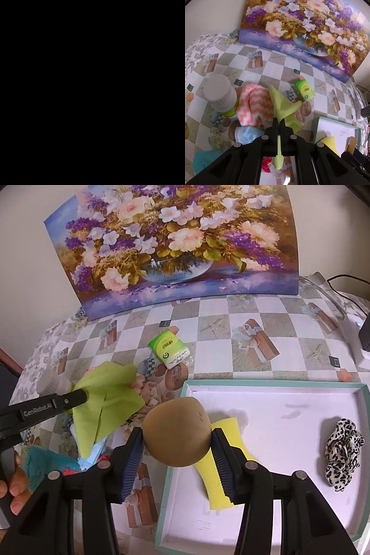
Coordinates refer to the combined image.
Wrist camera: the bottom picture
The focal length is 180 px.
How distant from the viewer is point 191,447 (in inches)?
4.06

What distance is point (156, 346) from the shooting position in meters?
0.30

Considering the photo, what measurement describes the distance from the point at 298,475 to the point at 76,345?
0.54m

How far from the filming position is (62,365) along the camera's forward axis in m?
0.40

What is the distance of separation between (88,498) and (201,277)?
0.41 meters

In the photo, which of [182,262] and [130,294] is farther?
[130,294]

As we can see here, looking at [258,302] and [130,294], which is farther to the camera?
[130,294]

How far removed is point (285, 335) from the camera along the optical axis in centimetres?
26.9

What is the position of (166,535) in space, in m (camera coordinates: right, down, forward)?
(-0.019, 0.212, 0.148)

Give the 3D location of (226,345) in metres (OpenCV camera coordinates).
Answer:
(0.070, -0.042, 0.291)

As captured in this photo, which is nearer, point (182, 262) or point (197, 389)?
point (197, 389)

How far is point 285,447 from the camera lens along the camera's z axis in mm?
179

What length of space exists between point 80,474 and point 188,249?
1.323 feet

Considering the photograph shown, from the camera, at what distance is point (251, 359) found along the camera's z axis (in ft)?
0.86

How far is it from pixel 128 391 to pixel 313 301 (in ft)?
1.41

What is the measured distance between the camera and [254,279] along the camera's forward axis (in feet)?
1.09

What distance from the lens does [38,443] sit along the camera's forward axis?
0.28 meters
